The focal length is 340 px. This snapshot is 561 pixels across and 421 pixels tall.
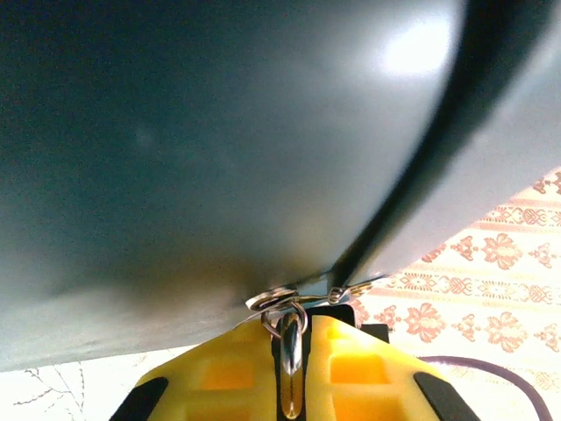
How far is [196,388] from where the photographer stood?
0.061 metres

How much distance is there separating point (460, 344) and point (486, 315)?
0.069 meters

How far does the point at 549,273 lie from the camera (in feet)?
1.986

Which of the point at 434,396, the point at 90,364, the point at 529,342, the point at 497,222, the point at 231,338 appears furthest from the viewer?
the point at 497,222

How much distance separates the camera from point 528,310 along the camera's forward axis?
23.32 inches

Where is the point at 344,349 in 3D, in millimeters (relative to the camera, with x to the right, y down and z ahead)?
(13, 30, 73)

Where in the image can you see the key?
(292, 369)

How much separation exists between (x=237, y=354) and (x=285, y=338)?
11 millimetres

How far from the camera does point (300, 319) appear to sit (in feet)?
0.254

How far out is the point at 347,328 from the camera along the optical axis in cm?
8.3

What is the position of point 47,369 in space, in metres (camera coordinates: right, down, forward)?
(-0.090, 0.060, 0.128)

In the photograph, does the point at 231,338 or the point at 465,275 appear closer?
the point at 231,338

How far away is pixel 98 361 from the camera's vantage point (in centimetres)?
15.9

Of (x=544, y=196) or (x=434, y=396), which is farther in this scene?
(x=544, y=196)

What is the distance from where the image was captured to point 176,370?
2.58 inches

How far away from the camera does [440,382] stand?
6.0 centimetres

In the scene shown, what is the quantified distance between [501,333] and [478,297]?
0.068 m

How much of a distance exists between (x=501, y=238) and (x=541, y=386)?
9.86 inches
